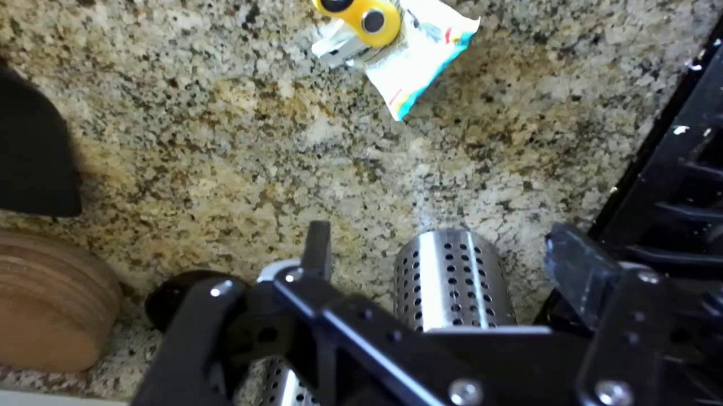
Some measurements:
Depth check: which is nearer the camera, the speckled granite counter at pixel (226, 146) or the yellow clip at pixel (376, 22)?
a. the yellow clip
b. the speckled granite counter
a.
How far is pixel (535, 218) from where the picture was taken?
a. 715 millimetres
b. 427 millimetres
b.
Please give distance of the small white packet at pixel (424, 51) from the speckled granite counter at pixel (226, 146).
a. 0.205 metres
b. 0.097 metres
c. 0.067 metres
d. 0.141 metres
a.
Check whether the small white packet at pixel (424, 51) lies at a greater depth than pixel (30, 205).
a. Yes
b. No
b.
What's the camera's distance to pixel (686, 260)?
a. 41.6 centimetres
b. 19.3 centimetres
a.
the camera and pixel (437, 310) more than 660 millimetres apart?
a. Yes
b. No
b.
